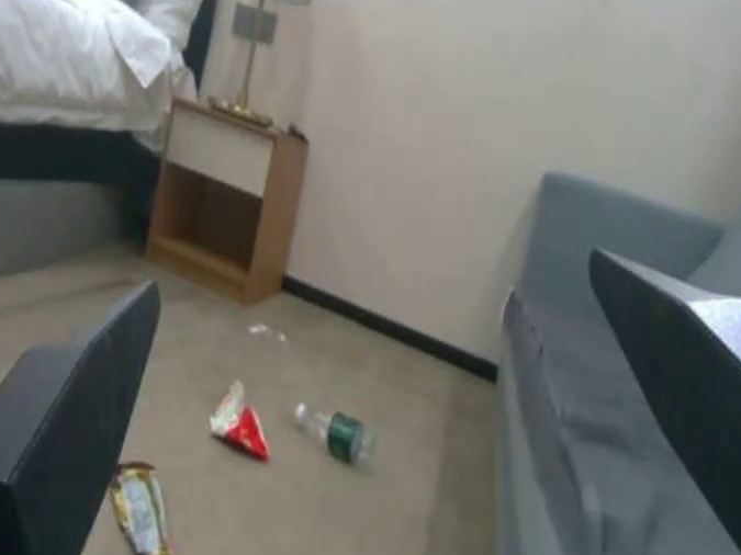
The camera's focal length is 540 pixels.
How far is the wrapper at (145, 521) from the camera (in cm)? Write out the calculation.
Actual span: about 6.3 cm
Opposite edges: (118, 527), (165, 517)
Span in the image = sqrt((165 - 118)^2 + (527 - 517)^2) = 48 px
Depth = focal length * actual span / span in the image = 540 * 6.3 / 48 = 70.9 cm
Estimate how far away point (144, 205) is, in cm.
205.6
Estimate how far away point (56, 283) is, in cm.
143.7
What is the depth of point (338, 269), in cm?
202.3
